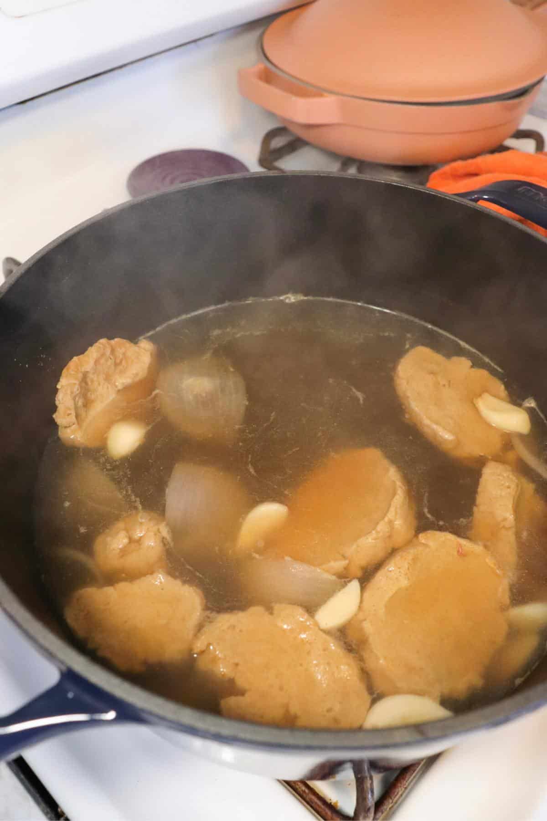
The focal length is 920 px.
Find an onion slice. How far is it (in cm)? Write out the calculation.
Pixel: (287, 583)
Endpoints: (240, 576), (339, 589)
Size in the image = √((339 − 240)² + (589 − 576)²) = 100 px
Real size ≈ 4.9 cm
Depth = focal length × real size / size in the image = 920 × 4.9 / 100 = 45.1 cm
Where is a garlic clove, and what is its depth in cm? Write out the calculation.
Pixel: (404, 711)
Endpoints: (367, 715), (449, 710)
Size in the image = √((449 − 367)² + (715 − 710)²) = 82 px
Real size ≈ 3.6 cm
Depth = focal length × real size / size in the image = 920 × 3.6 / 82 = 40.4 cm
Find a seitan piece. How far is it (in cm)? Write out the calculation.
Pixel: (283, 670)
Endpoints: (199, 634), (368, 706)
Size in the image = √((368 − 199)² + (706 − 634)²) = 184 px
Real size ≈ 8.3 cm
Depth = focal length × real size / size in the image = 920 × 8.3 / 184 = 41.5 cm
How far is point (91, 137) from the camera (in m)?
0.638
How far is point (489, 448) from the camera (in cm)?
52.0
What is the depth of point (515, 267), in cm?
54.1
